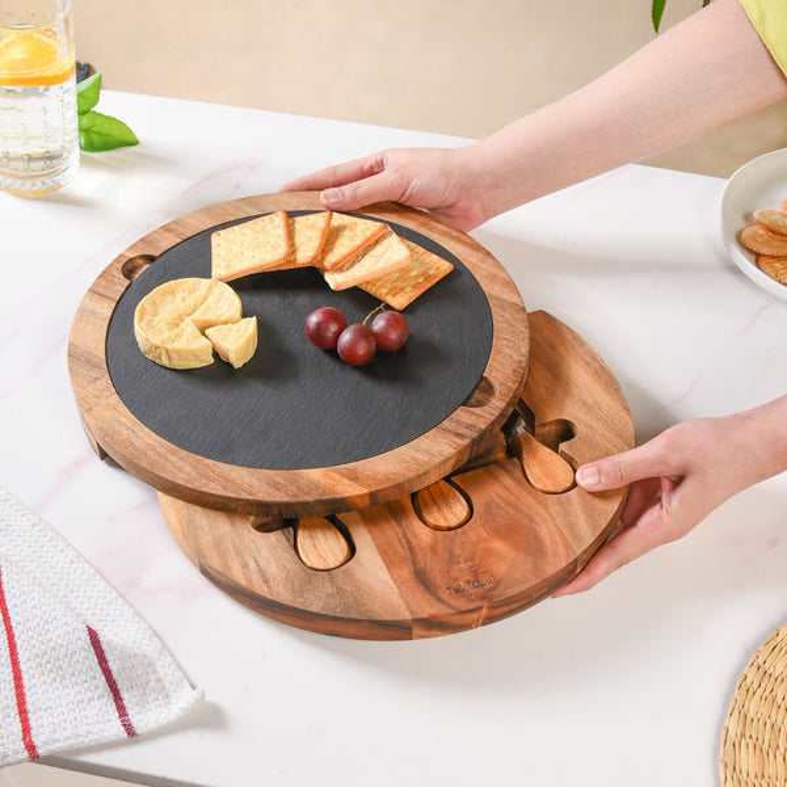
So how far away from us is the bunch of grapes seen at (356, 335) in this picture? 902 millimetres.
Camera distance of the spot at (319, 506)? 831 millimetres.
Depth of the round wooden charcuterie board seen at (293, 382) from the viewer? 909 millimetres.
distance from the stack of crackers seen at (329, 253) to the round wooden charcuterie board seen at (293, 382)? 126 millimetres.
Which one's nearer, the cracker seen at (409, 278) or the wooden base tray seen at (434, 525)? The wooden base tray.
